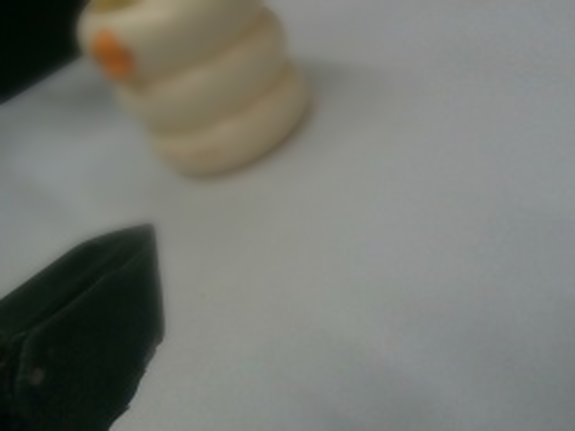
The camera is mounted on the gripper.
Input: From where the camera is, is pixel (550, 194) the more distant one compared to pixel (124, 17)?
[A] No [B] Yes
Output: [A]
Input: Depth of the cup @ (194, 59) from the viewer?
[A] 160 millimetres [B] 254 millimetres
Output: [B]
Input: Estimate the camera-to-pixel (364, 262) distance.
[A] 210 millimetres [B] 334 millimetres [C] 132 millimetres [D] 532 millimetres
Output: [A]
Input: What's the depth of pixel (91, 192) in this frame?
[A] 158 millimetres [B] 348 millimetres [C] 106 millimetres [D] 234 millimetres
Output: [B]
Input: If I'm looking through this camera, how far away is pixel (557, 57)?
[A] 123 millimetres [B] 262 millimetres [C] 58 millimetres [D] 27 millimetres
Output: [B]
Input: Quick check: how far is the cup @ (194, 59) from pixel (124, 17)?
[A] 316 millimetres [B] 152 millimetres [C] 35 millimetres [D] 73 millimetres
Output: [C]
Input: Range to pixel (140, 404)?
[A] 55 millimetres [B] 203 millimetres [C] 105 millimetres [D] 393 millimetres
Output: [B]
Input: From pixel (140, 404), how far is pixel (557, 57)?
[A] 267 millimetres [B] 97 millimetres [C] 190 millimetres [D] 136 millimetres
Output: [A]
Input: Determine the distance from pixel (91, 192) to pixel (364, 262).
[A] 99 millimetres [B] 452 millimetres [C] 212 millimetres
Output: [C]
